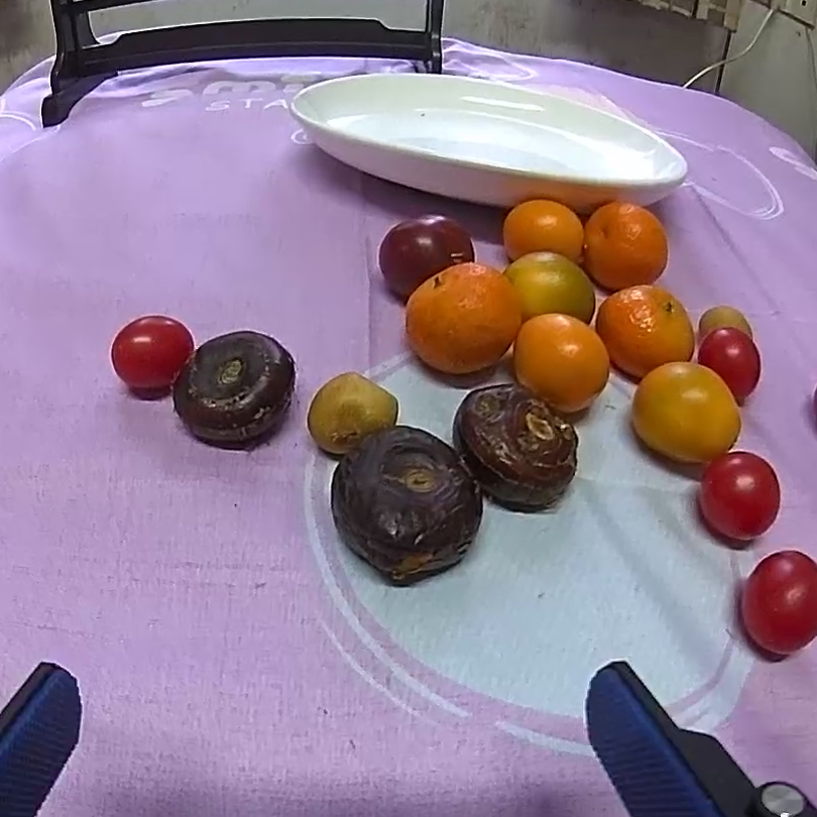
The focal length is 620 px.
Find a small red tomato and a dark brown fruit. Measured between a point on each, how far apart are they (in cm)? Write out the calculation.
Small red tomato: at (786, 591), depth ≈ 14.6 cm
Dark brown fruit: at (404, 504), depth ≈ 16.7 cm
Difference in the image plane ≈ 11.7 cm
Depth difference = 16.7 - 14.6 = 2.1 cm
Total distance = sqrt(difference in the image plane^2 + depth difference^2) = sqrt(11.7^2 + 2.1^2) = 11.9 cm
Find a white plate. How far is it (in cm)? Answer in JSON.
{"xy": [478, 140], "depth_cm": 37.6}
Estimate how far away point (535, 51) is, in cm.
91.3
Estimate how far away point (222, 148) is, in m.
0.364
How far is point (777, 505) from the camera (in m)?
0.171
